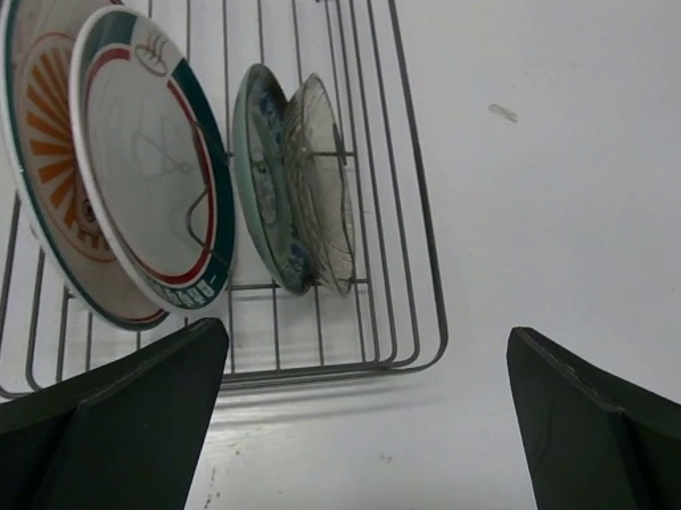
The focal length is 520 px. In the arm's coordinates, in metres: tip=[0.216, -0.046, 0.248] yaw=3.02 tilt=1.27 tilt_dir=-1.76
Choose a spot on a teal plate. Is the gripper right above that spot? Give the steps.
Teal plate: pixel (259, 106)
Where the gripper would land: (301, 421)
Offset right in the picture ≈ -0.046 m
Offset up in the picture ≈ 0.171 m
Picture right, in the arm's axes = (cos(yaw), sin(yaw)) = (cos(3.02), sin(3.02)) = (-0.993, 0.121)
Picture up, in the arm's axes = (-sin(yaw), cos(yaw)) = (-0.121, -0.993)
Move = offset right × picture right + offset up × picture up = -0.046 × (-0.993, 0.121) + 0.171 × (-0.121, -0.993) = (0.025, -0.175) m
Goal = tip + move = (0.216, -0.046) + (0.025, -0.175) = (0.241, -0.221) m
Length of the move = √(0.025² + (-0.175)²) = 0.177 m
Lined up (within 0.02 m)? 0.177 ≥ 0.02, so no
